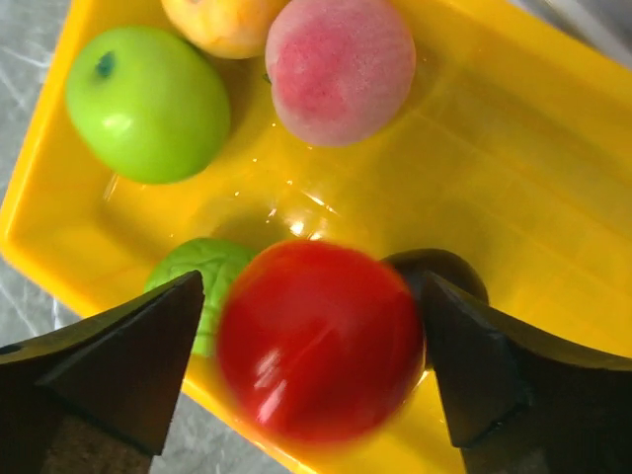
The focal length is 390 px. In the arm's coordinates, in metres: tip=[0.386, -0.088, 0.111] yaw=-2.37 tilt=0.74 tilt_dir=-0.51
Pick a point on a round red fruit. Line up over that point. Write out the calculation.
Round red fruit: at (321, 355)
Where the gripper would land: (310, 283)
Gap right in the image: about 0.014 m
Gap up in the image: about -0.012 m
Image right, in the arm's axes = (cos(yaw), sin(yaw)) = (cos(-2.37), sin(-2.37)) = (-0.717, -0.697)
Image up, in the arm's axes = (-sin(yaw), cos(yaw)) = (0.697, -0.717)
Move = gap right * image right + gap up * image up = 0.014 * (-0.717, -0.697) + (-0.012) * (0.697, -0.717) = (-0.018, -0.001) m
Target = tip + move = (0.386, -0.088) + (-0.018, -0.001) = (0.368, -0.089) m
Distance to move = sqrt((-0.018)^2 + (-0.001)^2) = 0.018 m
Lined up before the move (within 0.02 m)? 0.018 < 0.02, so yes
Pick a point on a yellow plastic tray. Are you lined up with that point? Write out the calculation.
Yellow plastic tray: at (513, 148)
Where the gripper would land: (310, 283)
Gap right in the image: about 0.088 m
Gap up in the image: about 0.054 m
Image right, in the arm's axes = (cos(yaw), sin(yaw)) = (cos(-2.37), sin(-2.37)) = (-0.717, -0.697)
Image up, in the arm's axes = (-sin(yaw), cos(yaw)) = (0.697, -0.717)
Move = gap right * image right + gap up * image up = 0.088 * (-0.717, -0.697) + 0.054 * (0.697, -0.717) = (-0.025, -0.100) m
Target = tip + move = (0.386, -0.088) + (-0.025, -0.100) = (0.361, -0.188) m
Distance to move = sqrt((-0.025)^2 + (-0.100)^2) = 0.103 m
Lined up (within 0.02 m)? 0.103 >= 0.02, so no
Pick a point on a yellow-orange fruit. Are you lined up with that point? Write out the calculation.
Yellow-orange fruit: at (222, 20)
Where the gripper would land: (310, 283)
Gap right in the image: about -0.053 m
Gap up in the image: about 0.112 m
Image right, in the arm's axes = (cos(yaw), sin(yaw)) = (cos(-2.37), sin(-2.37)) = (-0.717, -0.697)
Image up, in the arm's axes = (-sin(yaw), cos(yaw)) = (0.697, -0.717)
Move = gap right * image right + gap up * image up = -0.053 * (-0.717, -0.697) + 0.112 * (0.697, -0.717) = (0.116, -0.043) m
Target = tip + move = (0.386, -0.088) + (0.116, -0.043) = (0.502, -0.131) m
Distance to move = sqrt(0.116^2 + (-0.043)^2) = 0.124 m
Lined up (within 0.02 m)? 0.124 >= 0.02, so no
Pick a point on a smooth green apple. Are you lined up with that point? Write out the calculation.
Smooth green apple: at (148, 104)
Where the gripper would land: (310, 283)
Gap right in the image: about -0.084 m
Gap up in the image: about 0.072 m
Image right, in the arm's axes = (cos(yaw), sin(yaw)) = (cos(-2.37), sin(-2.37)) = (-0.717, -0.697)
Image up, in the arm's axes = (-sin(yaw), cos(yaw)) = (0.697, -0.717)
Move = gap right * image right + gap up * image up = -0.084 * (-0.717, -0.697) + 0.072 * (0.697, -0.717) = (0.110, 0.007) m
Target = tip + move = (0.386, -0.088) + (0.110, 0.007) = (0.496, -0.081) m
Distance to move = sqrt(0.110^2 + 0.007^2) = 0.110 m
Lined up (within 0.02 m)? 0.110 >= 0.02, so no
